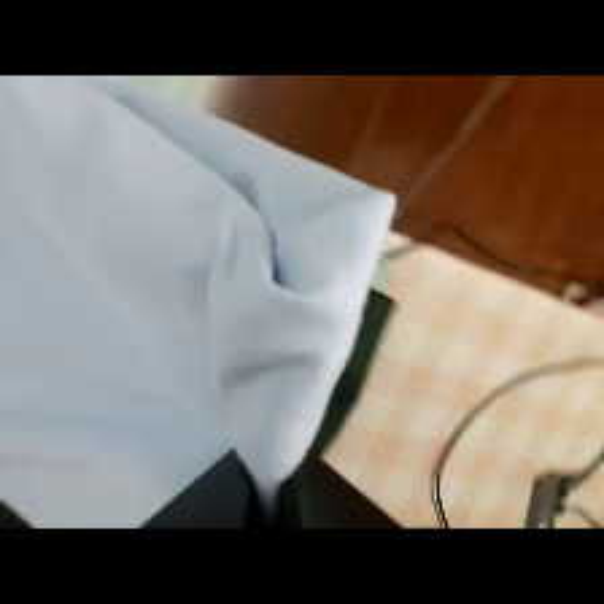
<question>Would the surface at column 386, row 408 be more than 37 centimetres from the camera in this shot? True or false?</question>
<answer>true</answer>
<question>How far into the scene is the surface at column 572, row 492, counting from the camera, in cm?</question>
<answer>79.7</answer>
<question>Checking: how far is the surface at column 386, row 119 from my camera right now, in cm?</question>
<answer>142.0</answer>
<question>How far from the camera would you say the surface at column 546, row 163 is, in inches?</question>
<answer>65.7</answer>
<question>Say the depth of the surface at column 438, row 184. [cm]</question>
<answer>154.4</answer>
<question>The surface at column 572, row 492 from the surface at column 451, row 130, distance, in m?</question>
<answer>1.003</answer>
